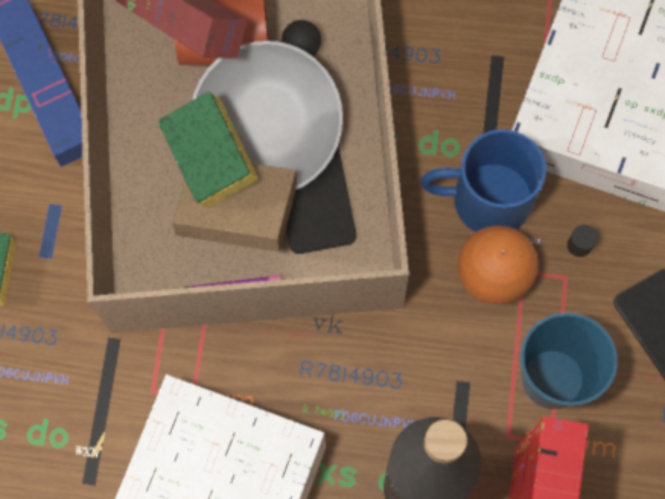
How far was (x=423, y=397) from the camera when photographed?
4.023 feet

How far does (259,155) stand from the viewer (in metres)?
1.293

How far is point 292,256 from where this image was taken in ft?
4.168

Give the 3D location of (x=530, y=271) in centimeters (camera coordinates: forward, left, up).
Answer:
(120.4, -19.0, -2.2)

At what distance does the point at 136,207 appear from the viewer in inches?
50.77

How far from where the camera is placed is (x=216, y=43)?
1182mm

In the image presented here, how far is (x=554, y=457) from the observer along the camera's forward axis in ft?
3.371

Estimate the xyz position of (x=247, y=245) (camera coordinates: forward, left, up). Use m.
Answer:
(1.217, 0.085, 0.004)

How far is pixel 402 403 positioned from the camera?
1.224 metres

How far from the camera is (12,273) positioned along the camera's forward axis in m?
1.272

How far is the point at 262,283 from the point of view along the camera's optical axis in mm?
1140

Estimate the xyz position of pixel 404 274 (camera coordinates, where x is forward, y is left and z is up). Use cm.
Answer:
(114.1, -6.6, -2.3)
